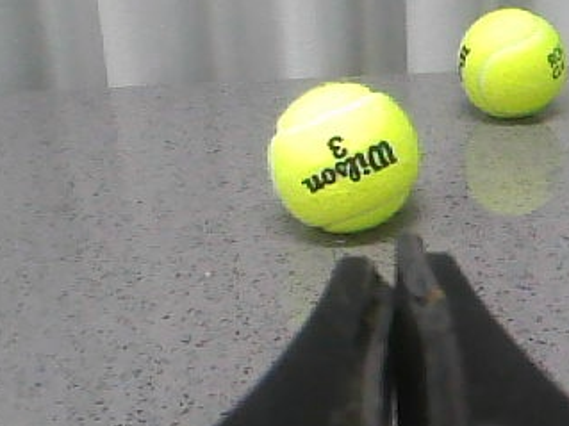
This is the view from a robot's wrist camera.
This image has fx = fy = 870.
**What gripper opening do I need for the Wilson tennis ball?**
Roughly 0.067 metres

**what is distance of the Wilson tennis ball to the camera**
Roughly 0.367 metres

